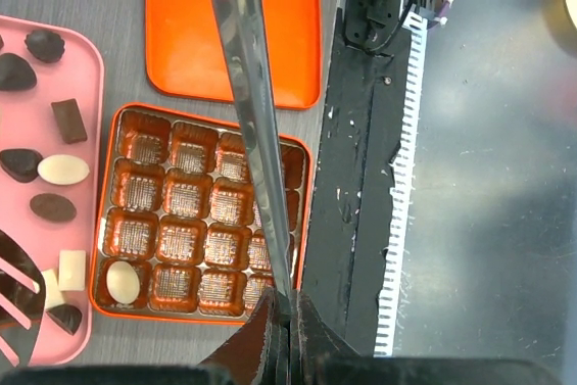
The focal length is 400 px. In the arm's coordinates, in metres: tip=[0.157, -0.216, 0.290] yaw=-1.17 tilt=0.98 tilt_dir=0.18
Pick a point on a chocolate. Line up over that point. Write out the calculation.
Chocolate: at (65, 109)
Where the gripper would land: (203, 281)
Gap right in the picture ~ -0.126 m
Gap up in the picture ~ 0.156 m
Picture right, in the arm's axes = (cos(yaw), sin(yaw)) = (cos(-1.17), sin(-1.17)) = (0.390, -0.921)
Picture up, in the arm's axes = (-sin(yaw), cos(yaw)) = (0.921, 0.390)
Move = gap right * picture right + gap up * picture up = -0.126 * (0.390, -0.921) + 0.156 * (0.921, 0.390) = (0.095, 0.177) m
Target = tip + move = (0.157, -0.216) + (0.095, 0.177) = (0.252, -0.039) m
Length of the move = sqrt(0.095**2 + 0.177**2) = 0.201 m
Lined up before the move (within 0.02 m)? 0.201 >= 0.02, so no
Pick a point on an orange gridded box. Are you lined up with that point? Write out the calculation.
Orange gridded box: at (179, 217)
Where the gripper would land: (203, 281)
Gap right in the picture ~ -0.025 m
Gap up in the picture ~ 0.064 m
Picture right, in the arm's axes = (cos(yaw), sin(yaw)) = (cos(-1.17), sin(-1.17)) = (0.390, -0.921)
Picture up, in the arm's axes = (-sin(yaw), cos(yaw)) = (0.921, 0.390)
Move = gap right * picture right + gap up * picture up = -0.025 * (0.390, -0.921) + 0.064 * (0.921, 0.390) = (0.049, 0.048) m
Target = tip + move = (0.157, -0.216) + (0.049, 0.048) = (0.206, -0.168) m
Length of the move = sqrt(0.049**2 + 0.048**2) = 0.069 m
Lined up (within 0.02 m)? 0.069 >= 0.02, so no
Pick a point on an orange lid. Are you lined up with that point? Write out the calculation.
Orange lid: at (186, 66)
Where the gripper would land: (203, 281)
Gap right in the picture ~ -0.021 m
Gap up in the picture ~ 0.219 m
Picture right, in the arm's axes = (cos(yaw), sin(yaw)) = (cos(-1.17), sin(-1.17)) = (0.390, -0.921)
Picture up, in the arm's axes = (-sin(yaw), cos(yaw)) = (0.921, 0.390)
Move = gap right * picture right + gap up * picture up = -0.021 * (0.390, -0.921) + 0.219 * (0.921, 0.390) = (0.194, 0.105) m
Target = tip + move = (0.157, -0.216) + (0.194, 0.105) = (0.351, -0.111) m
Length of the move = sqrt(0.194**2 + 0.105**2) = 0.221 m
Lined up (within 0.02 m)? 0.221 >= 0.02, so no
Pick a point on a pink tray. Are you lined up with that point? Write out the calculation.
Pink tray: at (75, 77)
Where the gripper would land: (203, 281)
Gap right in the picture ~ -0.122 m
Gap up in the picture ~ 0.191 m
Picture right, in the arm's axes = (cos(yaw), sin(yaw)) = (cos(-1.17), sin(-1.17)) = (0.390, -0.921)
Picture up, in the arm's axes = (-sin(yaw), cos(yaw)) = (0.921, 0.390)
Move = gap right * picture right + gap up * picture up = -0.122 * (0.390, -0.921) + 0.191 * (0.921, 0.390) = (0.128, 0.187) m
Target = tip + move = (0.157, -0.216) + (0.128, 0.187) = (0.285, -0.029) m
Length of the move = sqrt(0.128**2 + 0.187**2) = 0.227 m
Lined up (within 0.02 m)? 0.227 >= 0.02, so no
